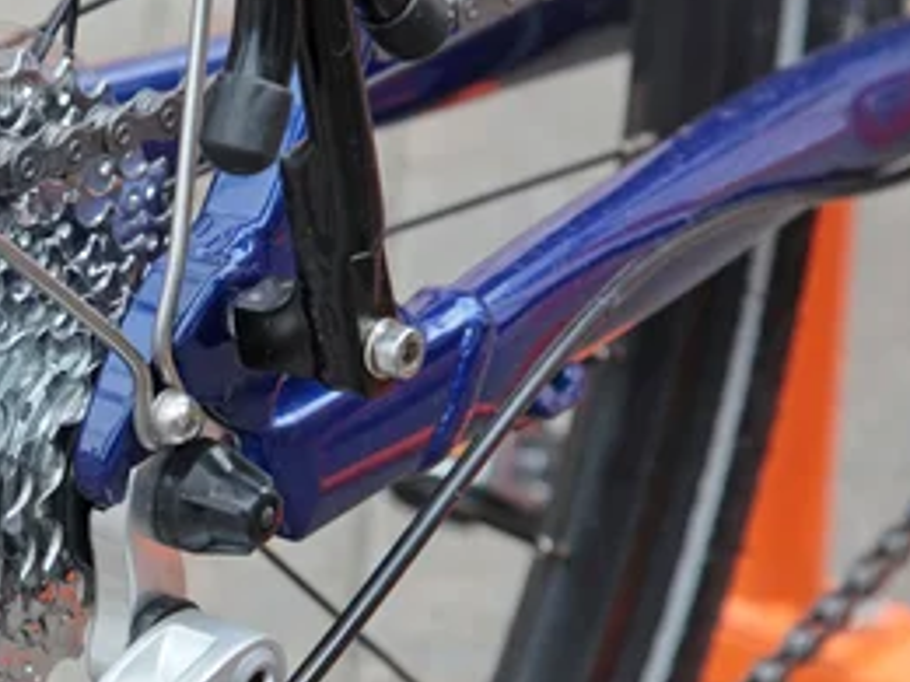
what depth is the orange metal tube @ 803,431 at
1) 19.4 in 2) 29.2 in 3) 43.9 in
3) 43.9 in
